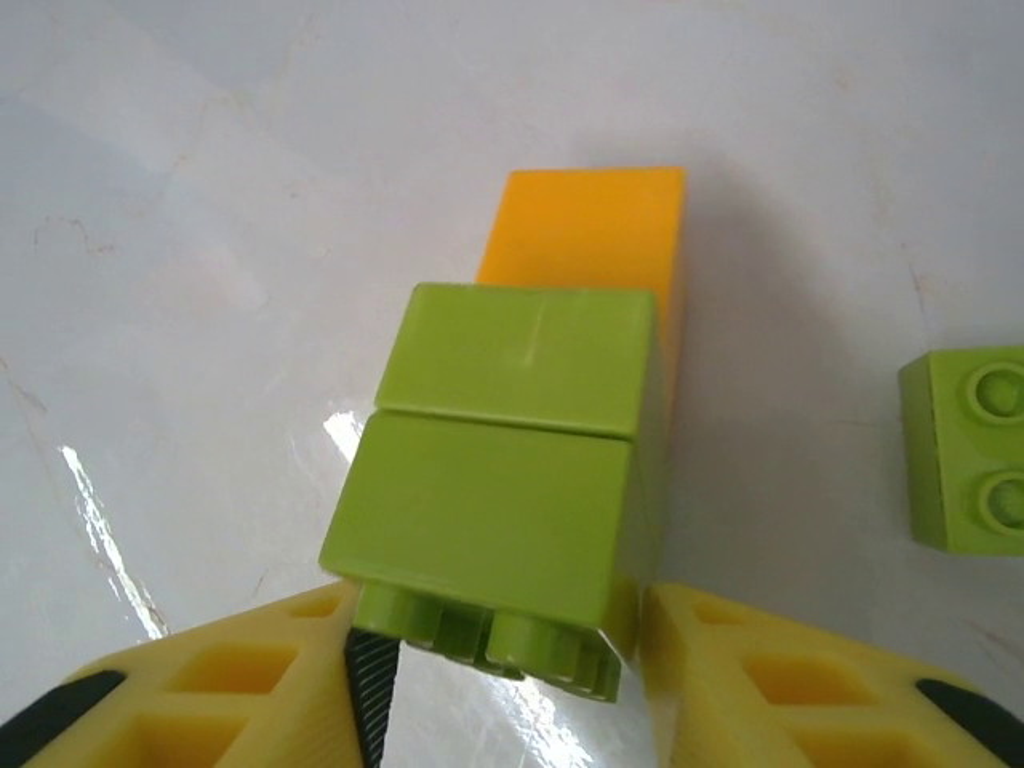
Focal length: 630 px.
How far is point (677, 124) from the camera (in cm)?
13.7
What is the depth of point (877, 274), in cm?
12.0
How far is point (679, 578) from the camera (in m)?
0.124
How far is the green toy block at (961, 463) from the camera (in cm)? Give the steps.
Real size ≈ 3.1 cm
Edge pixels: (961, 351), (961, 552)
Size in the image = 552 − 351 = 201 px
Distance = focal length × real size / size in the image = 630 × 3.1 / 201 = 9.7 cm
